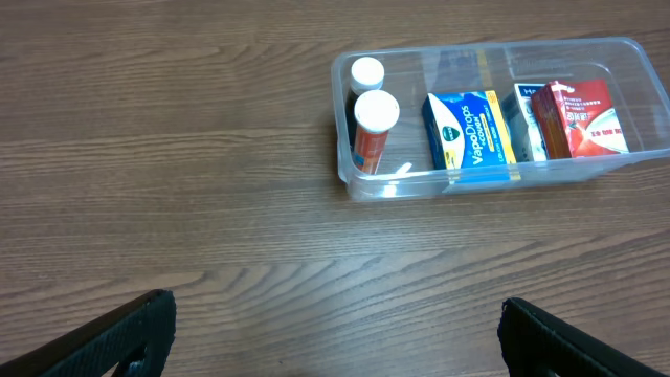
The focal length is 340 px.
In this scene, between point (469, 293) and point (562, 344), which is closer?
point (562, 344)

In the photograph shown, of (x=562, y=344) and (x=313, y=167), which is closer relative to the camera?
(x=562, y=344)

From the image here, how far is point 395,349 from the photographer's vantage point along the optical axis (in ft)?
1.09

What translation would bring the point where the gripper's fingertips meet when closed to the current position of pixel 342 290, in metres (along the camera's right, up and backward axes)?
(0.007, -0.070, -0.252)

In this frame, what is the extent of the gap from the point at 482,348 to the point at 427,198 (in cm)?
16.1

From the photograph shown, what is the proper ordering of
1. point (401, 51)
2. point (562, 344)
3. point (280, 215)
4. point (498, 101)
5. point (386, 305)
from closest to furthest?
1. point (562, 344)
2. point (401, 51)
3. point (386, 305)
4. point (280, 215)
5. point (498, 101)

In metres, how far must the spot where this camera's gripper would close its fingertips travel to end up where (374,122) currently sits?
0.18

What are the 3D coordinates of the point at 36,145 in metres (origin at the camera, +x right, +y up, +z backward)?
(-0.341, 0.051, -0.382)

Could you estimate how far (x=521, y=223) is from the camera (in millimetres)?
380

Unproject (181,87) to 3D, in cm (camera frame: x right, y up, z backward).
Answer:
(-19.0, 12.5, -41.5)

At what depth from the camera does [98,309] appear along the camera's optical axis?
33.0 centimetres

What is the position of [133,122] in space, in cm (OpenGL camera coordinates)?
(-23.9, 7.9, -39.7)

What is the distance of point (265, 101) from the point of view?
0.41 m

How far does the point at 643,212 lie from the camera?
1.285 feet

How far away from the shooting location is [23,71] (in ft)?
1.35

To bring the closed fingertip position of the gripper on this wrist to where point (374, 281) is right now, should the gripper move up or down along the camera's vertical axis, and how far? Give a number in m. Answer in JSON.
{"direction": "down", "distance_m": 0.061}

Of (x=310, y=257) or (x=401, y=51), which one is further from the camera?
(x=310, y=257)

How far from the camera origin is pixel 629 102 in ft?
1.14

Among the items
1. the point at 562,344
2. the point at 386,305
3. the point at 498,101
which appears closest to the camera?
the point at 562,344

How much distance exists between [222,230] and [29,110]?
27.8 centimetres

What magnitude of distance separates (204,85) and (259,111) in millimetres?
78

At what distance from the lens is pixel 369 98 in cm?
26.0

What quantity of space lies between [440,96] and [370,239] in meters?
0.18

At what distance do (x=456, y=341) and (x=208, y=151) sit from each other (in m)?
0.34

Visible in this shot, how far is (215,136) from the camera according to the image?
0.40 m

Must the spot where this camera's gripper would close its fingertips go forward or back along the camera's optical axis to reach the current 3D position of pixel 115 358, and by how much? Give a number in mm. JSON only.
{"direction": "back", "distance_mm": 24}

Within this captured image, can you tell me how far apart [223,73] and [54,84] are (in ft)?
0.66
